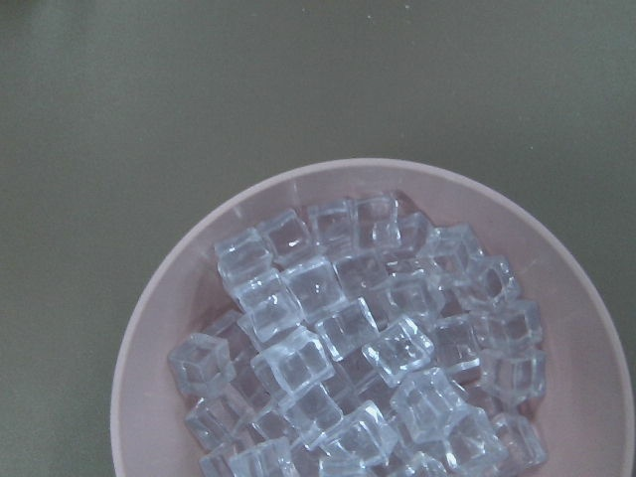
Operator: The spot at (180, 407) or the spot at (556, 148), which one's closer?
Robot: the spot at (180, 407)
Operator: How do the spot at (436, 195) and the spot at (99, 449) compare, which is closer to the camera?
Robot: the spot at (436, 195)
Operator: depth of the spot at (57, 166)
Give it in mm.
Robot: 297 mm
Operator: What is the distance between the camera and the spot at (78, 235)? Give it in mm.
Robot: 292 mm
Operator: From the camera, how far is the spot at (441, 282)? Give it in mm.
Robot: 218 mm
